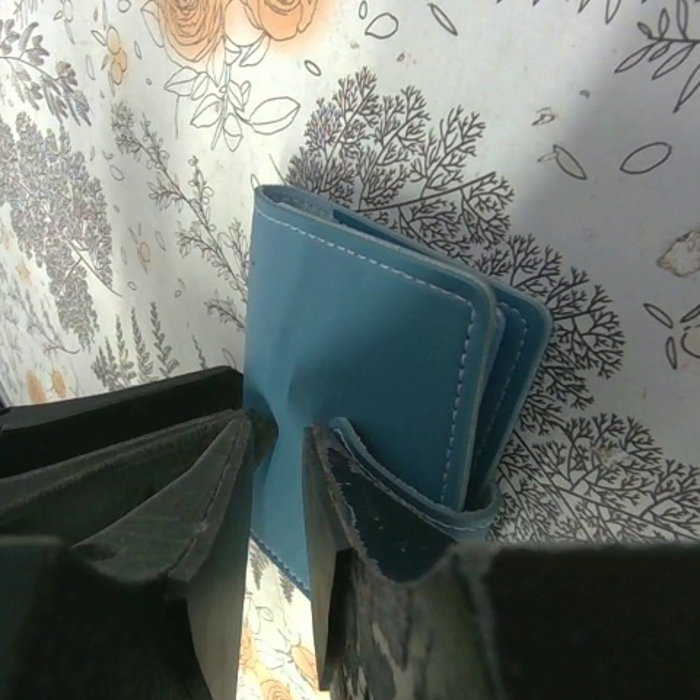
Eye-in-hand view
* **required lateral move for the flower-patterned table covering near (629, 149):** right
* **axial distance tip to the flower-patterned table covering near (629, 149):** 0.6 cm
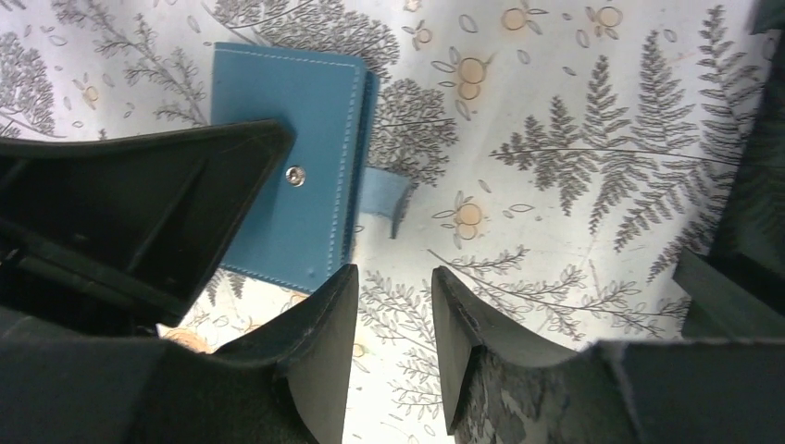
* **required lateral move for the flower-patterned table covering near (565, 110):** right
* **axial distance tip to the flower-patterned table covering near (565, 110):** 5.4 cm
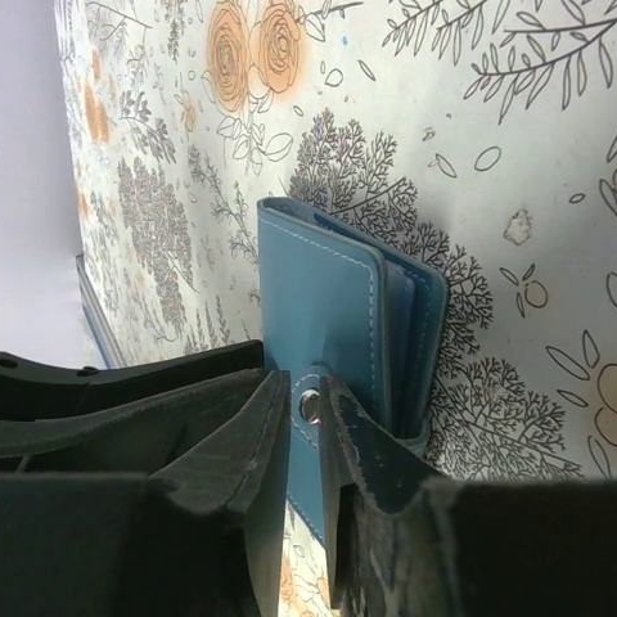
* **required lateral move for the flower-patterned table covering near (588, 147):** right
